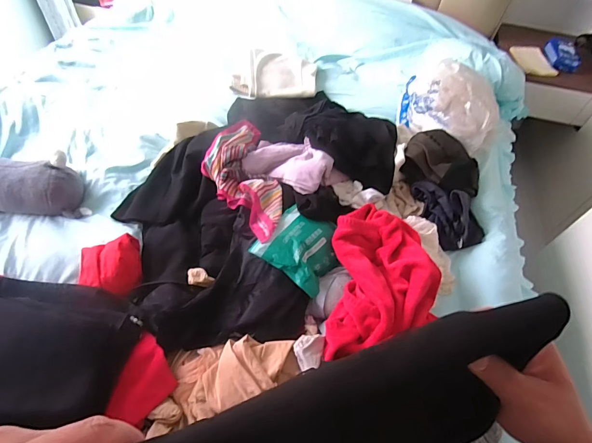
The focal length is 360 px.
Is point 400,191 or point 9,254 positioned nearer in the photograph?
point 9,254

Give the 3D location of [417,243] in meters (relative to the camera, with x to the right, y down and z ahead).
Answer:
(0.297, 0.054, 0.874)

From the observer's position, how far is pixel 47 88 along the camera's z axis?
1.172 metres

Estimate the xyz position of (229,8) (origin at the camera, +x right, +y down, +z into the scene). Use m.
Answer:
(-0.290, -0.926, 1.556)

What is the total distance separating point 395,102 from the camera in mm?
1268

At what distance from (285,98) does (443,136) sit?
1.829ft

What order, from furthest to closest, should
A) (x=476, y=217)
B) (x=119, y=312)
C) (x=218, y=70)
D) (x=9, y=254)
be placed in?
1. (x=218, y=70)
2. (x=476, y=217)
3. (x=9, y=254)
4. (x=119, y=312)

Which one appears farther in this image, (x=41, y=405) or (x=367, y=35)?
(x=367, y=35)

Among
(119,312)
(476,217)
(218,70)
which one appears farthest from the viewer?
(218,70)

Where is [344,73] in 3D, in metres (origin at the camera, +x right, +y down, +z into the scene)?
(0.189, -0.575, 1.393)

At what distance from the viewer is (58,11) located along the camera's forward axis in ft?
6.056

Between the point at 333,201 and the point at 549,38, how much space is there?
5.444 feet

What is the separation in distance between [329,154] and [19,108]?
97.5 cm

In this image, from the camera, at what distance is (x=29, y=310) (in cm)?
67.5

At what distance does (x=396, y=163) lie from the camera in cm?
102.5

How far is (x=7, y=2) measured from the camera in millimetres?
1773

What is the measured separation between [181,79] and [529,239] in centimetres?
196.4

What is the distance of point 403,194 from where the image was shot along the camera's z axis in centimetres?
106.6

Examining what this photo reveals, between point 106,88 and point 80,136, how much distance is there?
0.256m

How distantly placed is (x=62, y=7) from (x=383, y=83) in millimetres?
1726

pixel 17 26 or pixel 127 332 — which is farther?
pixel 17 26

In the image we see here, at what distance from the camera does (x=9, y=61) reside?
1851 mm

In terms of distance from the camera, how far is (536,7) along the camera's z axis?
1781 mm
